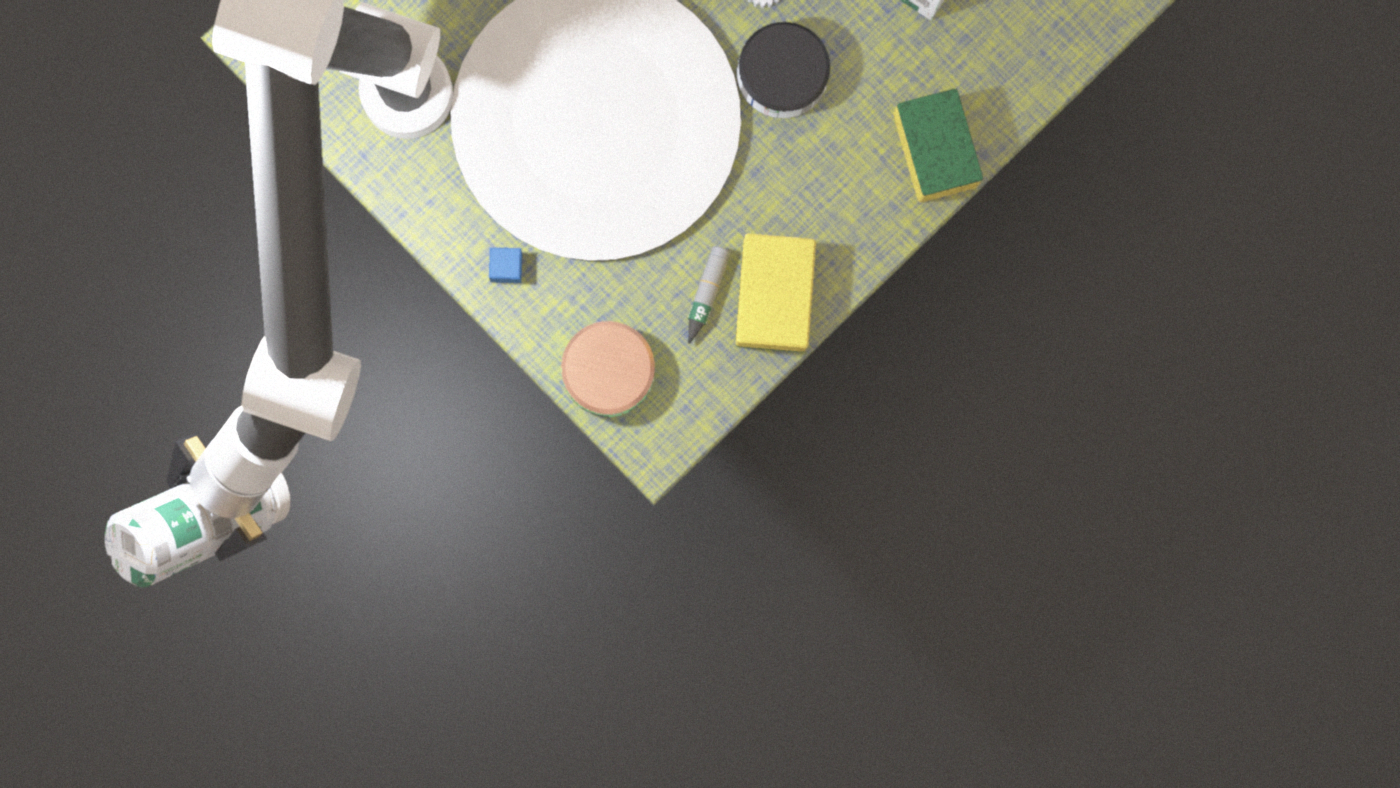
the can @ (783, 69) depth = 2.2 m
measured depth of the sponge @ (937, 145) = 2.2 m
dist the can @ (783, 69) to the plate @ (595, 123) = 0.2 m
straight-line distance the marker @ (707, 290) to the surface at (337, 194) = 0.8 m
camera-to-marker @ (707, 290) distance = 2.2 m
